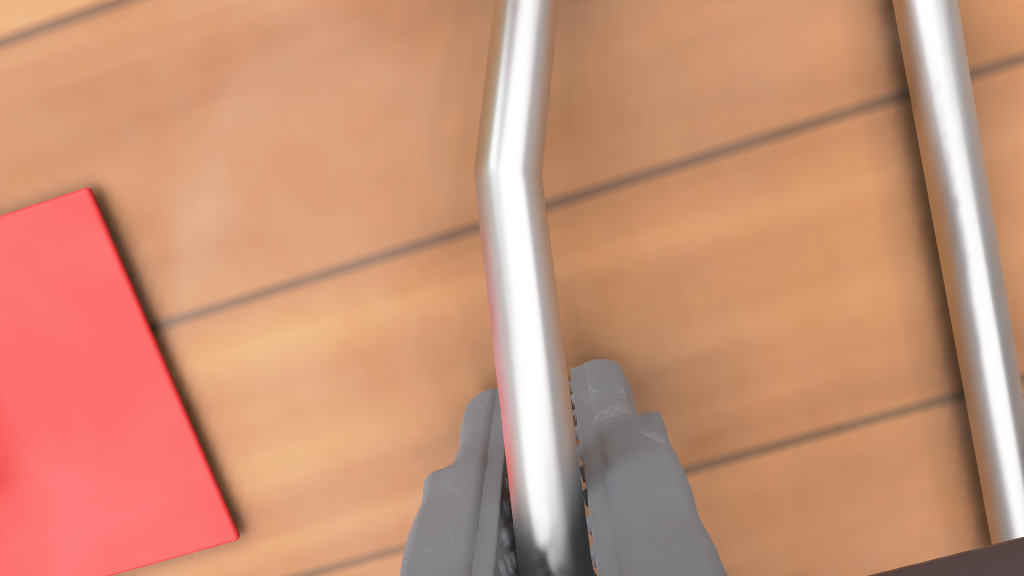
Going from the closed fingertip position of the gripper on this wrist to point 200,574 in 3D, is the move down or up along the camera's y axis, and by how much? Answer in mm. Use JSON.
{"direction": "down", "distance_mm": 41}

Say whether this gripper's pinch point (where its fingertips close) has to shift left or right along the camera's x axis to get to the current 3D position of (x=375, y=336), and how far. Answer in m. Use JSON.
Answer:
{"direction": "left", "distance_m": 0.042}

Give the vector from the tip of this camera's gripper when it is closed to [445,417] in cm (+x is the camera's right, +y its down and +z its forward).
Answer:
(-2.6, 0.0, 0.6)

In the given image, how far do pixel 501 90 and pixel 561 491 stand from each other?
65mm

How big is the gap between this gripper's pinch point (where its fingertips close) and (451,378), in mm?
26

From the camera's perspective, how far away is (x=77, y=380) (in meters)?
0.18

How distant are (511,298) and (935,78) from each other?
0.10 metres

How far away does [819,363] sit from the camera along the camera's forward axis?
18.4cm

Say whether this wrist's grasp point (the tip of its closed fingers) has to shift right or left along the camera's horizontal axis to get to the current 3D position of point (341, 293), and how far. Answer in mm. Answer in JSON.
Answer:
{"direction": "left", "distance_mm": 49}

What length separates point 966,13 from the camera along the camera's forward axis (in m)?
0.17

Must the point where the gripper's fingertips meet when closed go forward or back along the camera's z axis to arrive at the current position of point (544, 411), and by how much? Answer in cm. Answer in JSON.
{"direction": "back", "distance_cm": 6.2}

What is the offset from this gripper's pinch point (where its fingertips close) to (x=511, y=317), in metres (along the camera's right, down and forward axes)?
(-0.010, -0.026, -0.059)

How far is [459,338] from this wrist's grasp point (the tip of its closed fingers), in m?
0.03

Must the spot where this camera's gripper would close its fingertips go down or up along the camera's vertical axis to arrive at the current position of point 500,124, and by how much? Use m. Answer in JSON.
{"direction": "up", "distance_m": 0.058}

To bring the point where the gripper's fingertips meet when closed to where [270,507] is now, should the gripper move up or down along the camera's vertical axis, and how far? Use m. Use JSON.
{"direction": "down", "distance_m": 0.023}

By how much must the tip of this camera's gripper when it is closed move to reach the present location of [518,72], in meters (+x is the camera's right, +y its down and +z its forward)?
(-0.009, -0.067, -0.052)

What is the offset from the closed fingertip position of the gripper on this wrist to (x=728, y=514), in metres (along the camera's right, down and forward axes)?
(0.043, 0.024, 0.011)

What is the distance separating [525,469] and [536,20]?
73 millimetres

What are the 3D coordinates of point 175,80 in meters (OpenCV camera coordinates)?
(-0.073, -0.045, 0.173)

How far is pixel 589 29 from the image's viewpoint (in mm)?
169
